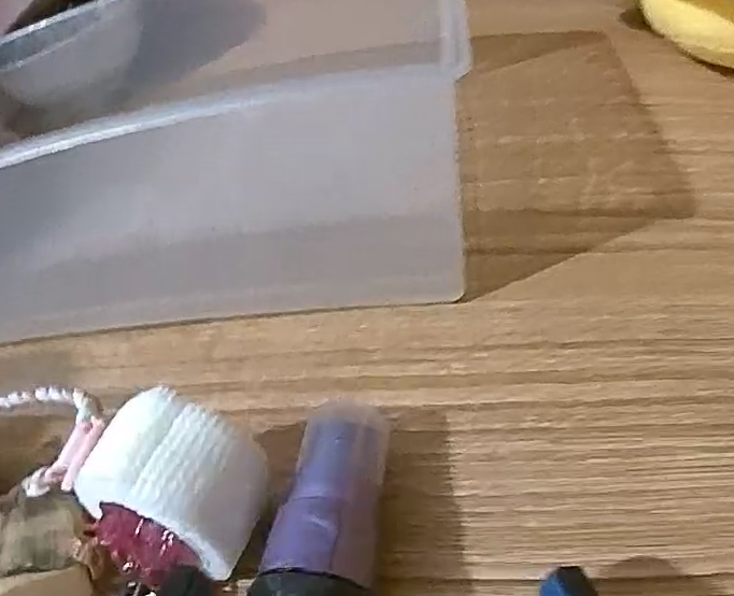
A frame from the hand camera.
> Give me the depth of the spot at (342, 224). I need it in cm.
Around 17.3 cm
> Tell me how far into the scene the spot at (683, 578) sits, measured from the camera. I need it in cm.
Around 11.8 cm
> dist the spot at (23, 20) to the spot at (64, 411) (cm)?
Around 27.8 cm
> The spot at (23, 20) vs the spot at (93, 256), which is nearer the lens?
The spot at (93, 256)
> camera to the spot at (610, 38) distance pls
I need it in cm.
Around 31.5 cm
